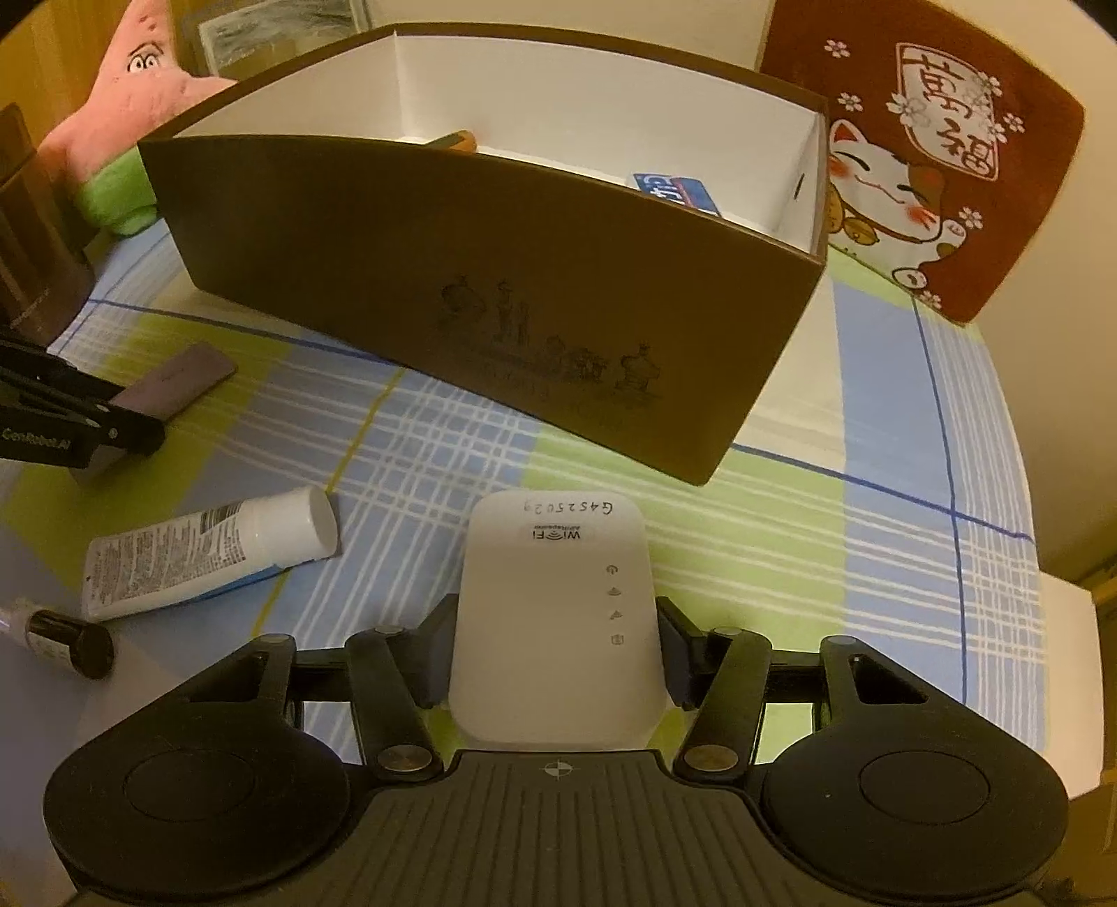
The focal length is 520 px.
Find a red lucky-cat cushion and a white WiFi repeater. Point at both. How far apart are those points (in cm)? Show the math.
Red lucky-cat cushion: pixel (928, 155), depth ≈ 23.3 cm
White WiFi repeater: pixel (555, 615), depth ≈ 12.7 cm
Offset across the image ≈ 36.0 cm
Depth offset = 23.3 − 12.7 = 10.6 cm
Total distance = √(offset across the image² + depth offset²) = √(36.0² + 10.6²) = 37.5 cm
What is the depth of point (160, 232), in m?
0.32
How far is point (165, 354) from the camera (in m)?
0.24
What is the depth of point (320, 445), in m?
0.22
